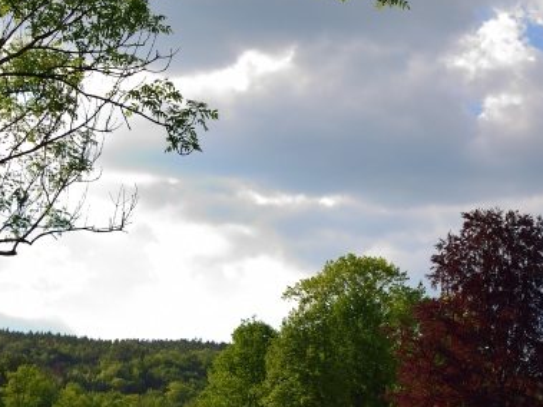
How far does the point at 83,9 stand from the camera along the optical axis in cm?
1168

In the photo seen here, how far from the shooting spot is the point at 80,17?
11.7 meters

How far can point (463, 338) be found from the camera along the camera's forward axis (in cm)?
3739

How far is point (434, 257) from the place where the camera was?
131ft

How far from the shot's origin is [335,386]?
56327 mm

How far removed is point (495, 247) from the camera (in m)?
38.8

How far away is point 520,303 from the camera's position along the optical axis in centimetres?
3797

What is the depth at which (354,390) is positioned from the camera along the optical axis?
187ft

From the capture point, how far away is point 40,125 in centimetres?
1212
